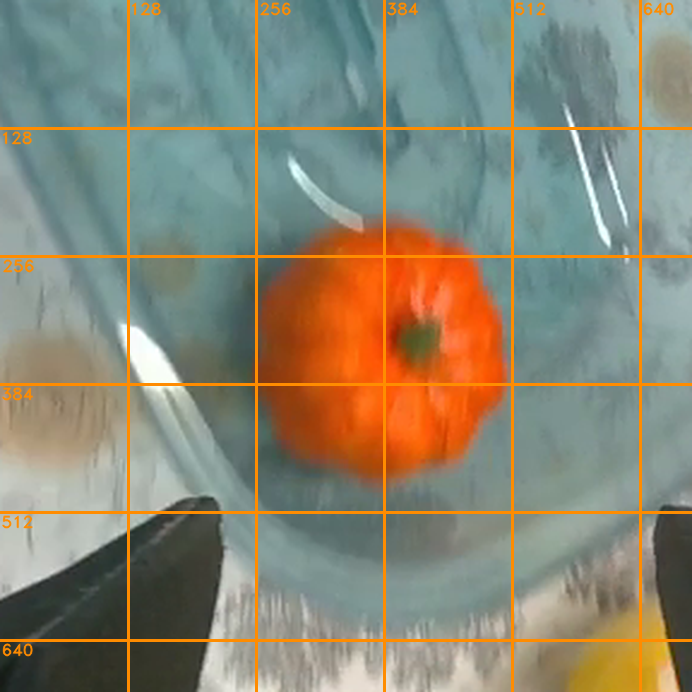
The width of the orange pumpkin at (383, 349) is 76 millimeters.
